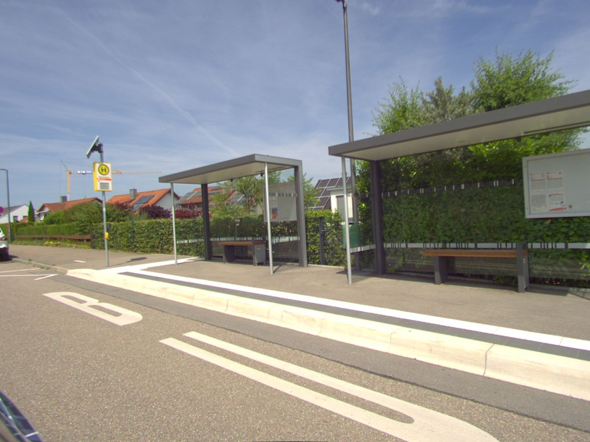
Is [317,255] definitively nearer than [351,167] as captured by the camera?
No

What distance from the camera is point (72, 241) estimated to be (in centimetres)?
2199

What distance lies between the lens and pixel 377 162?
767 cm

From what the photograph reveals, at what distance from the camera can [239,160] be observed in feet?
27.0

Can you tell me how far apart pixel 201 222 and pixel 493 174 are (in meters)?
9.55

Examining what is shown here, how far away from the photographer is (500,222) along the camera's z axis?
6.32 metres

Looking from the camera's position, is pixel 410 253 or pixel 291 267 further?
pixel 291 267

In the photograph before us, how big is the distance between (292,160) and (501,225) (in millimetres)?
4610

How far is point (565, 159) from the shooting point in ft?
18.5

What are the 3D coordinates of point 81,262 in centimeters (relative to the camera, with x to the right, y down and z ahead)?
(-799, 151, 1373)

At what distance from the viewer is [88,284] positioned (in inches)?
371

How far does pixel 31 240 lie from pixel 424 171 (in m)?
29.7

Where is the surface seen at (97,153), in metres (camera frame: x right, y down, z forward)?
(-6.09, -2.03, 11.28)

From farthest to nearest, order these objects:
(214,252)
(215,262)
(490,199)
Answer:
(214,252)
(215,262)
(490,199)

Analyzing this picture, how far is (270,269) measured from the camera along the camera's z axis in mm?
9188

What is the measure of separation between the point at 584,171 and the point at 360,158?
3582mm

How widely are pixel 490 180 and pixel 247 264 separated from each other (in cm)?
641

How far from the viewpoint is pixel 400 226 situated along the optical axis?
753 centimetres

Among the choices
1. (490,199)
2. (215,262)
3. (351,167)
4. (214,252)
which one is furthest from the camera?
(214,252)

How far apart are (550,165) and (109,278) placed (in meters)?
9.62

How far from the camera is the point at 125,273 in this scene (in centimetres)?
990

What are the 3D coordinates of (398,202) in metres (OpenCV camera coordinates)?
(2.13, -0.37, 7.58)

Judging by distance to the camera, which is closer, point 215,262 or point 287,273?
point 287,273
